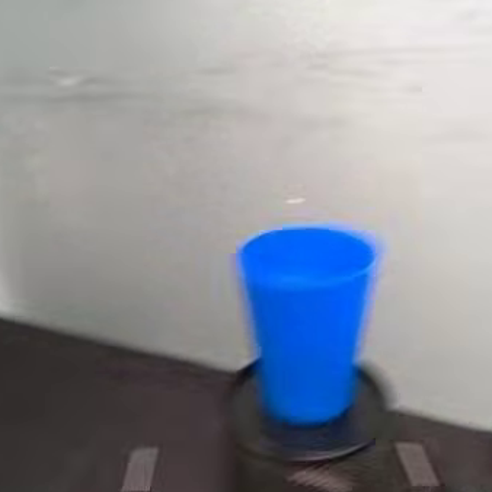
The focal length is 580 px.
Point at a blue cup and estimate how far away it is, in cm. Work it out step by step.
Position in the image: (334, 258)
Endpoints: (307, 227), (307, 424)
Apparent size = 424 − 227 = 197 px
Real size ≈ 9.6 cm
Depth = focal length × real size / apparent size = 580 × 9.6 / 197 = 28.3 cm
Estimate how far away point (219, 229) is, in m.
0.76
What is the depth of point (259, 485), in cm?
27.8
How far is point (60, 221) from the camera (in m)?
0.88
